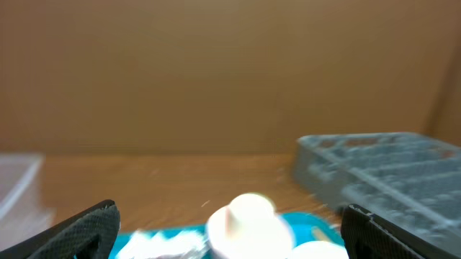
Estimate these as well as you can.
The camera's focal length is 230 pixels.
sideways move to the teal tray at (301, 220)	right: 13.0 cm
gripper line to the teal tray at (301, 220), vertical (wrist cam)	down: 26.6 cm
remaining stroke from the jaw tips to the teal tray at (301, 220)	24.3 cm
